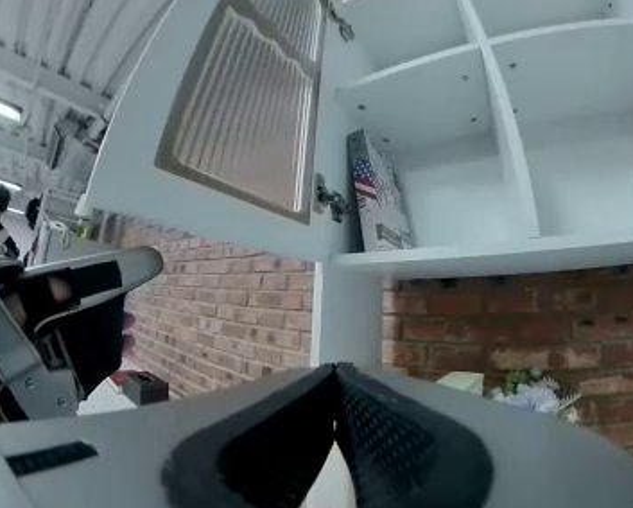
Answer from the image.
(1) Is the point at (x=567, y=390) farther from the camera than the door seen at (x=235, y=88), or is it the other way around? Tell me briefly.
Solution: The point at (x=567, y=390) lies farther out.
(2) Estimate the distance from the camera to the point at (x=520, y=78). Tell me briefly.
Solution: I'd say 0.326 m.
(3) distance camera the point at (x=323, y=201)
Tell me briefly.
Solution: Around 0.403 m.
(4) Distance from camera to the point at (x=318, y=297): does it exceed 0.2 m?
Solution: yep
